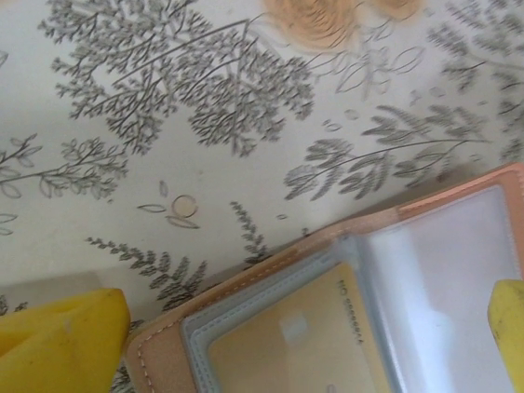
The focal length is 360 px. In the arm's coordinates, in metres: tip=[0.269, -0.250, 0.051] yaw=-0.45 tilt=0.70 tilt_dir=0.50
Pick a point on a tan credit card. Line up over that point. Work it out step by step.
Tan credit card: pixel (311, 342)
Spot straight below the gripper: (279, 288)
Gap right in the picture ≈ 0.010 m
Gap up in the picture ≈ -0.018 m
Picture right, in the arm's axes = (cos(yaw), sin(yaw)) = (cos(-0.45), sin(-0.45)) = (0.900, -0.435)
Picture up, in the arm's axes = (-sin(yaw), cos(yaw)) = (0.435, 0.900)
Move = gap right * picture right + gap up * picture up = 0.010 * (0.900, -0.435) + (-0.018) * (0.435, 0.900) = (0.001, -0.021) m
Target = tip + move = (0.269, -0.250) + (0.001, -0.021) = (0.270, -0.271) m
Distance to move = sqrt(0.001^2 + (-0.021)^2) = 0.021 m
Lined up to begin with (within 0.02 m)? 0.021 >= 0.02, so no
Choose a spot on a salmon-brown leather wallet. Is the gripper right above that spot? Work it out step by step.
Salmon-brown leather wallet: pixel (155, 358)
Spot straight below the gripper: (279, 288)
Gap right in the picture ≈ -0.035 m
Gap up in the picture ≈ -0.017 m
Picture right, in the arm's axes = (cos(yaw), sin(yaw)) = (cos(-0.45), sin(-0.45)) = (0.900, -0.435)
Picture up, in the arm's axes = (-sin(yaw), cos(yaw)) = (0.435, 0.900)
Move = gap right * picture right + gap up * picture up = -0.035 * (0.900, -0.435) + (-0.017) * (0.435, 0.900) = (-0.039, 0.000) m
Target = tip + move = (0.269, -0.250) + (-0.039, 0.000) = (0.230, -0.250) m
Distance to move = sqrt((-0.039)^2 + 0.000^2) = 0.039 m
Lined up (within 0.02 m)? 0.039 >= 0.02, so no
